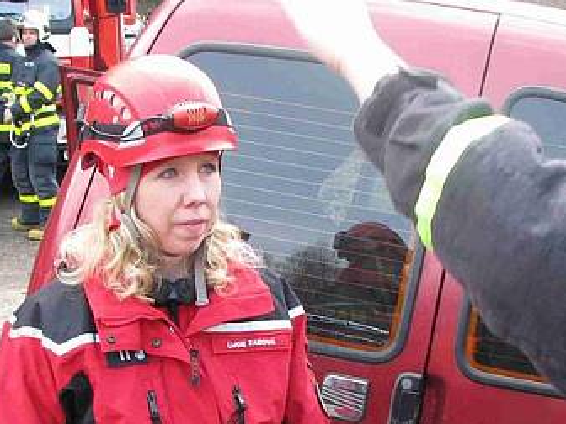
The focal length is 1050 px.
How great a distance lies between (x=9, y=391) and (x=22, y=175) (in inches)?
331

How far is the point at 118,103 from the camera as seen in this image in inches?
92.6

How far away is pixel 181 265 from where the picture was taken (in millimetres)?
2329

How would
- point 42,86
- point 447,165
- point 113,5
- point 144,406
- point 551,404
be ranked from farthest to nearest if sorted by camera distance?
1. point 113,5
2. point 42,86
3. point 551,404
4. point 144,406
5. point 447,165

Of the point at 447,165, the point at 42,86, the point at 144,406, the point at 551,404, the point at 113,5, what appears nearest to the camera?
the point at 447,165

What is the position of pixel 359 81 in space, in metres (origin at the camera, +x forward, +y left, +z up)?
(1.36, -0.10, 0.16)

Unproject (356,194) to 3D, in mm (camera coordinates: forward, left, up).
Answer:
(2869, -199, 46)

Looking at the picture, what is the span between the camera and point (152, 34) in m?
3.01

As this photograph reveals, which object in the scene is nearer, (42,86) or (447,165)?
(447,165)

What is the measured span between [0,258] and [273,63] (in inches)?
272

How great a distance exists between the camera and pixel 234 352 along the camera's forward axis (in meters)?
2.27

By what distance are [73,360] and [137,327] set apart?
0.50 ft

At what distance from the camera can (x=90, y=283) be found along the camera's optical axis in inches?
88.5

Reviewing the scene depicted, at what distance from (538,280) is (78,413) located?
1.37 m

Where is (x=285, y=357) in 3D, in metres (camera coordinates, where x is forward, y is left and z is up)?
(2.33, -0.01, -0.33)

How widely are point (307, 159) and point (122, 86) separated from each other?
0.70 m

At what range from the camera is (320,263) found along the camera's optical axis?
2.85 metres

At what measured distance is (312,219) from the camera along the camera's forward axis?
2.89 metres

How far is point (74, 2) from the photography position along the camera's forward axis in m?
11.1

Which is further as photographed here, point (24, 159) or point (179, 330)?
point (24, 159)

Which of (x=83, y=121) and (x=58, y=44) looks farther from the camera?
(x=58, y=44)

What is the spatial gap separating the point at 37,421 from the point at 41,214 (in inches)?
331

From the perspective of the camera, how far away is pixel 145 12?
3596 cm
